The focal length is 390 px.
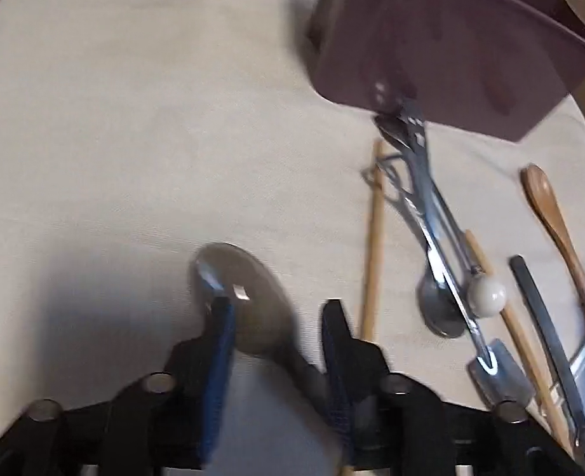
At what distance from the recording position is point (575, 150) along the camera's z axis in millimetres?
268

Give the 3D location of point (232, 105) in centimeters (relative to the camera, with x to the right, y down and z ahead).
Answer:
(-3.2, -7.2, 20.1)

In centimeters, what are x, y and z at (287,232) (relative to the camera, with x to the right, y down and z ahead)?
(-0.2, -0.3, 17.7)

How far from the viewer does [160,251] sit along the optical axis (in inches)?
6.21

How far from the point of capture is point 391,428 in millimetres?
74

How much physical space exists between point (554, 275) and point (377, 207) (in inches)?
5.21

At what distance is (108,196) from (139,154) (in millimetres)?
27

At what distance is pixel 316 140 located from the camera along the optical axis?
205 millimetres

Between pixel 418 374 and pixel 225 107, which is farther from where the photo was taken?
pixel 225 107

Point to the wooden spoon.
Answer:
[552,213]

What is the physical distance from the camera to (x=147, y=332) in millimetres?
142

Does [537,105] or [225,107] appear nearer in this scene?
[225,107]

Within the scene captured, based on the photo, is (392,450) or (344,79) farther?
(344,79)

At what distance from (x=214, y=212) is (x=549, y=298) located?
201mm

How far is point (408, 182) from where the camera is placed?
0.209m

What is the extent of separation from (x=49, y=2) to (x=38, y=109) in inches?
4.70

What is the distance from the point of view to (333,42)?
191 mm

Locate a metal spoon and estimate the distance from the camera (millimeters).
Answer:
(249, 303), 142 millimeters

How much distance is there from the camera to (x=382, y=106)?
0.225m
